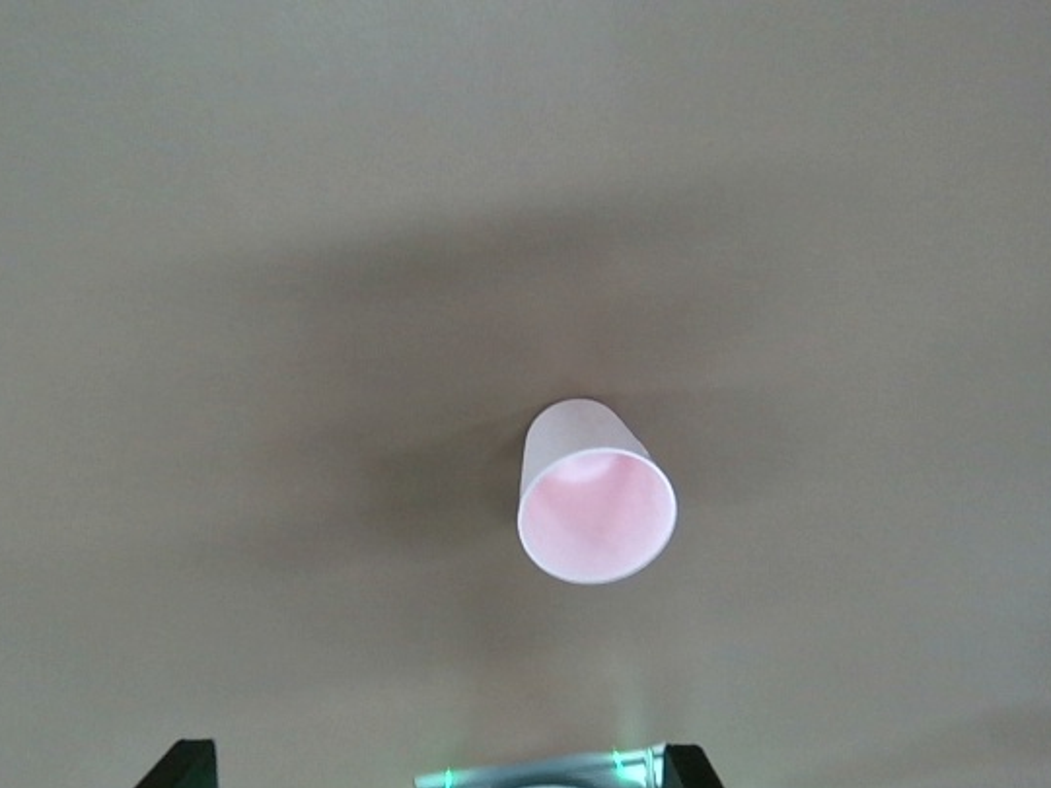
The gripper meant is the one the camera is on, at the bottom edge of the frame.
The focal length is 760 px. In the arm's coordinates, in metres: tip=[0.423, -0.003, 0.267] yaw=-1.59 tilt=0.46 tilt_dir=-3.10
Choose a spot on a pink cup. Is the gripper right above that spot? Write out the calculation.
Pink cup: pixel (598, 481)
Going straight down, the gripper lands at: (451, 325)
Offset right in the image ≈ 0.079 m
Offset up in the image ≈ -0.087 m
Image right, in the arm's axes = (cos(yaw), sin(yaw)) = (cos(-1.59), sin(-1.59)) = (-0.019, -1.000)
Image up, in the arm's axes = (-sin(yaw), cos(yaw)) = (1.000, -0.019)
Move = offset right · image right + offset up · image up = 0.079 · (-0.019, -1.000) + (-0.087) · (1.000, -0.019) = (-0.089, -0.077) m
Target = tip + move = (0.423, -0.003) + (-0.089, -0.077) = (0.334, -0.080) m
Length of the move = √((-0.089)² + (-0.077)²) = 0.118 m
Lined up (within 0.02 m)? 0.118 ≥ 0.02, so no
